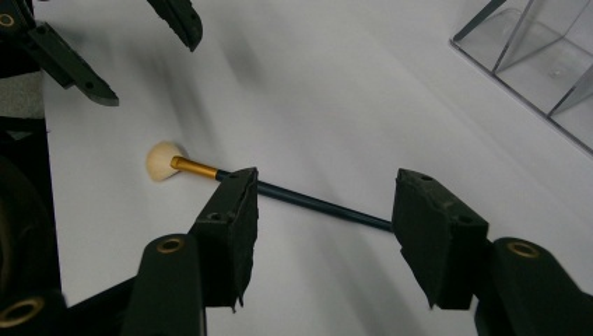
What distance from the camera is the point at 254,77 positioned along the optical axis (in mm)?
229

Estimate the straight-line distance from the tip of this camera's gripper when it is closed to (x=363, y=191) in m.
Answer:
0.063

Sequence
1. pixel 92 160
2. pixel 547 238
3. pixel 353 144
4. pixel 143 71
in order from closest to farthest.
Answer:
pixel 547 238 → pixel 353 144 → pixel 92 160 → pixel 143 71

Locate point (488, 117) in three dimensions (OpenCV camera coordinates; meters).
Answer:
(0.113, -0.030, 0.177)

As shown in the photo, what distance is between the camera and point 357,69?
213 mm

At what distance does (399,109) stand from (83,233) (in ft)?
0.697

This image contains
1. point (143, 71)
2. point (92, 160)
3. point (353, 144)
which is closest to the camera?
point (353, 144)

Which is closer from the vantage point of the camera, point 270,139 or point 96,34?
point 270,139

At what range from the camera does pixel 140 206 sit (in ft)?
0.625

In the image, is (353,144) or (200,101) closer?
(353,144)

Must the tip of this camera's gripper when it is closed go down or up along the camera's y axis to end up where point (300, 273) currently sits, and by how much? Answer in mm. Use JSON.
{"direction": "down", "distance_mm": 47}

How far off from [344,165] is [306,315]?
3.25 inches

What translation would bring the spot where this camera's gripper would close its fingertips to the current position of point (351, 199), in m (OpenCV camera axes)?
(0.022, 0.011, 0.055)

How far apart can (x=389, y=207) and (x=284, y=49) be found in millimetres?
149

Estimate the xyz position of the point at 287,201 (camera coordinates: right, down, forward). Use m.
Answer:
(-0.005, 0.018, 0.171)

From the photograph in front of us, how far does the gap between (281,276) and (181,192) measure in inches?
3.32

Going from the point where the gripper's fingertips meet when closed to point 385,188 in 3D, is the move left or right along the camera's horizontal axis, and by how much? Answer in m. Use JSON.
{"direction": "right", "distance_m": 0.040}

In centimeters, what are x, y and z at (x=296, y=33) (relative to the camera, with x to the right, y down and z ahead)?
(0.0, -10.9, 24.5)

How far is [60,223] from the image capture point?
19.5cm

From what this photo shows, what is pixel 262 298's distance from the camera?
5.93 inches

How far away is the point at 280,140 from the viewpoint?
0.641 ft

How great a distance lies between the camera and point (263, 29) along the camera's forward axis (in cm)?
25.5

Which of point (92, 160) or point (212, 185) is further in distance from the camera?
point (92, 160)

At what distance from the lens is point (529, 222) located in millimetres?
147

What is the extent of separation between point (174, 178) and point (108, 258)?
0.059m

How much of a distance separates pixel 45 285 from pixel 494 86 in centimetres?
41.1

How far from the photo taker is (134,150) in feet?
0.704
